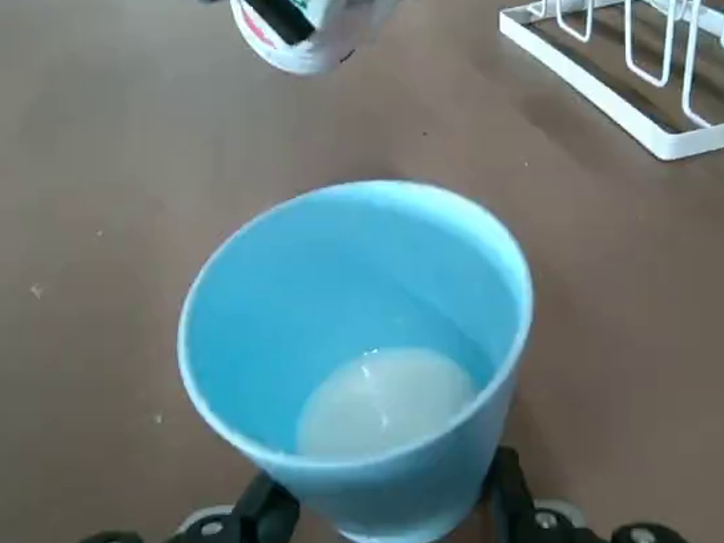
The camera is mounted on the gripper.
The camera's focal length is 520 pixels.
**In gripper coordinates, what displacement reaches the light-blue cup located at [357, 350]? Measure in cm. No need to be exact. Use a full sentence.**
It's 1 centimetre to the left, 3 centimetres up and 1 centimetre forward in the gripper's frame.

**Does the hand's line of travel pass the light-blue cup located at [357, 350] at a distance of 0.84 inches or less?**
no

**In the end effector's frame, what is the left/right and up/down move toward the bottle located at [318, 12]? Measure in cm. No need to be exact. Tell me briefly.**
It's 3 centimetres to the left and 14 centimetres up.

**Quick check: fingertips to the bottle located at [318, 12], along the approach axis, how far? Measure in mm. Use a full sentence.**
Measured along the approach axis, the fingertips are short of the bottle located at [318, 12] by 32 millimetres.

